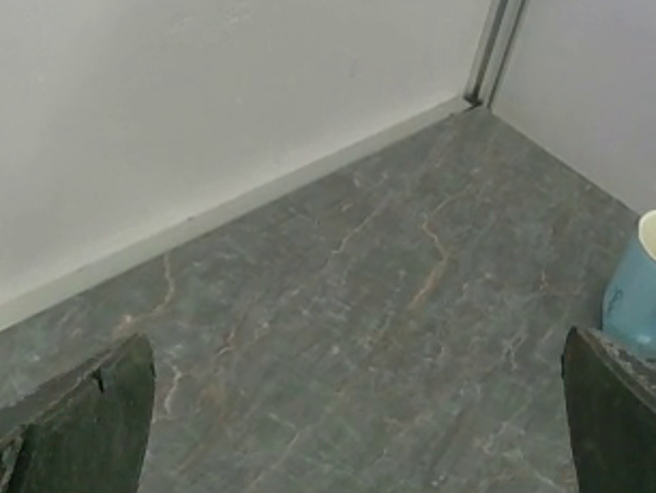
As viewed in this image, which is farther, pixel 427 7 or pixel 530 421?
pixel 427 7

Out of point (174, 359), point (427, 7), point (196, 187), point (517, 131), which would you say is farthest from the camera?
point (517, 131)

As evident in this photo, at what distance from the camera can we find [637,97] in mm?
845

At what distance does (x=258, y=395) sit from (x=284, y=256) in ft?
0.481

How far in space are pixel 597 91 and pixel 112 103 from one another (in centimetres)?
51.4

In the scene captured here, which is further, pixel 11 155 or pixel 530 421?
pixel 530 421

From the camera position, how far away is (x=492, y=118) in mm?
923

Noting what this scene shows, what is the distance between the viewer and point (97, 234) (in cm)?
69.4

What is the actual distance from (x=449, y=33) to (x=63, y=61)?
0.447 m

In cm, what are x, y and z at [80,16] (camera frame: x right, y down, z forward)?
(-16.3, -15.2, 56.1)

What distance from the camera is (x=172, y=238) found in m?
0.723

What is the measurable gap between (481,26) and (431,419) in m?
0.479

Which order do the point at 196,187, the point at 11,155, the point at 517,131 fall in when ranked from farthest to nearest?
1. the point at 517,131
2. the point at 196,187
3. the point at 11,155

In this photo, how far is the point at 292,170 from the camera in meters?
0.813

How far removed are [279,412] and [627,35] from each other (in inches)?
20.36

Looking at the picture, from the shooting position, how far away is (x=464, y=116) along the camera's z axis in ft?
3.013

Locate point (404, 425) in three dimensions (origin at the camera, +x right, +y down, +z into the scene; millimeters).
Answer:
(56, 132, 618)

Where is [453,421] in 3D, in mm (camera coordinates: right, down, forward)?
(94, 131, 625)

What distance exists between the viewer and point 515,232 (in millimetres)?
791

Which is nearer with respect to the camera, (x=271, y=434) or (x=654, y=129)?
(x=271, y=434)

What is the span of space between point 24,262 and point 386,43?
39.2 cm

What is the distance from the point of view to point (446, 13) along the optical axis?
0.857 metres

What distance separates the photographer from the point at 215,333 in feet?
2.145
